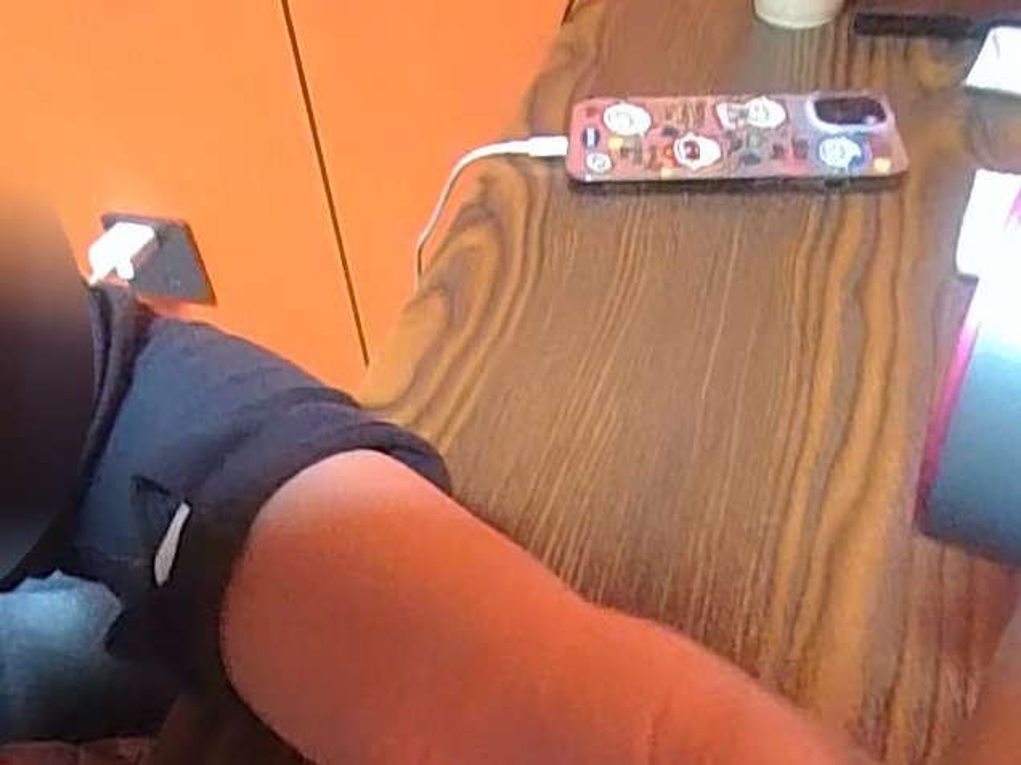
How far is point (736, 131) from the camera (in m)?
0.423
